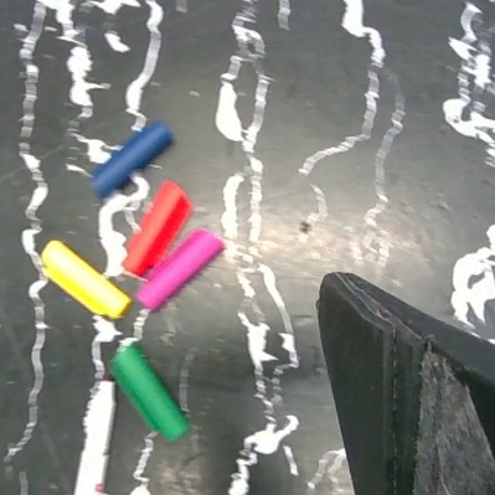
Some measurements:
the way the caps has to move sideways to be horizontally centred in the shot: right.
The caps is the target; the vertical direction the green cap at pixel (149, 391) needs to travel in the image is up.
